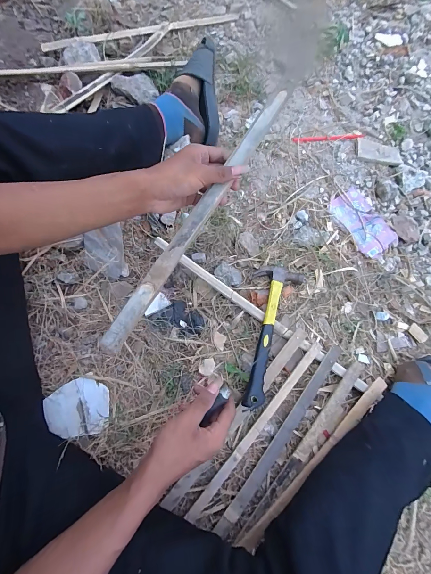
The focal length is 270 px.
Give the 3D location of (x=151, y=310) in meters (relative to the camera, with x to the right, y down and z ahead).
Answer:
(-0.121, 0.045, 0.503)

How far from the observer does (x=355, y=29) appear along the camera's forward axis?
28.84 inches

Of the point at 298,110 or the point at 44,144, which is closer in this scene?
the point at 44,144

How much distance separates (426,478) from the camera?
39.4 centimetres

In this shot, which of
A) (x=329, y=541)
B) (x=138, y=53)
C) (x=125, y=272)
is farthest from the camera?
(x=138, y=53)

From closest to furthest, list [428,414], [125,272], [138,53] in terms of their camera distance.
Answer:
1. [428,414]
2. [125,272]
3. [138,53]

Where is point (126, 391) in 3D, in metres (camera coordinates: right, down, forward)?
(-0.154, 0.180, 0.457)

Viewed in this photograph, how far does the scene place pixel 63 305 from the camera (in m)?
0.497

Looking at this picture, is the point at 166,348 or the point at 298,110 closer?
the point at 166,348

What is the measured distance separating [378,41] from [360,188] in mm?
458

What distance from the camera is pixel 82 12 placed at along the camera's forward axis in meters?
0.670

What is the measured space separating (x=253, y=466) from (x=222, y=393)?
0.602 ft

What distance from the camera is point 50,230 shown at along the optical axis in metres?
0.316

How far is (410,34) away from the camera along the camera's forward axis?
0.726m

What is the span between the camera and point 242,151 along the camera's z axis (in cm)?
37.2

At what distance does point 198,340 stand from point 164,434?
7.70 inches

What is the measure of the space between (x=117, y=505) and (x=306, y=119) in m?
0.821

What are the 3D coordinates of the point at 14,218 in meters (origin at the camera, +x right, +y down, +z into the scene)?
(-0.223, -0.076, 0.294)

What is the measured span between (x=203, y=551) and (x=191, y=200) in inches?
17.43

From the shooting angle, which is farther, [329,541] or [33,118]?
[33,118]

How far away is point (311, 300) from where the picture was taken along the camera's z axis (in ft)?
1.757

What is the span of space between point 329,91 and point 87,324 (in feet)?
2.656

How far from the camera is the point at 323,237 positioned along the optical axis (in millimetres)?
570
